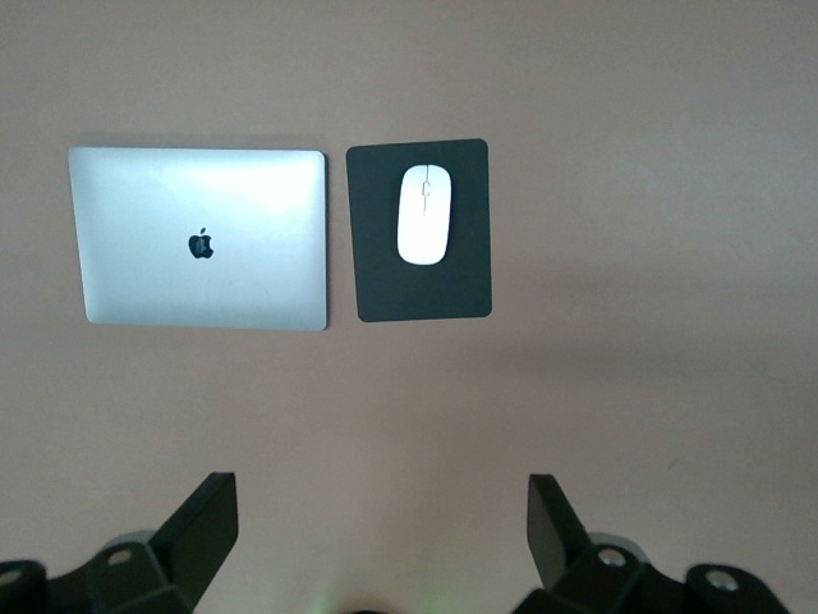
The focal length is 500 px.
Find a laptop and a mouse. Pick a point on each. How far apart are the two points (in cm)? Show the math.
Laptop: pixel (197, 237), depth: about 59.3 cm
Mouse: pixel (424, 210), depth: about 57.0 cm
Difference in the image plane: about 27.4 cm
Depth difference = 59.3 - 57.0 = 2.3 cm
Total distance = sqrt(difference in the image plane^2 + depth difference^2) = sqrt(27.4^2 + 2.3^2) = 27.5 cm
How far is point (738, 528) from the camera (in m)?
0.656
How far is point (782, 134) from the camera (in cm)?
55.8
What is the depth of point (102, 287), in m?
0.612
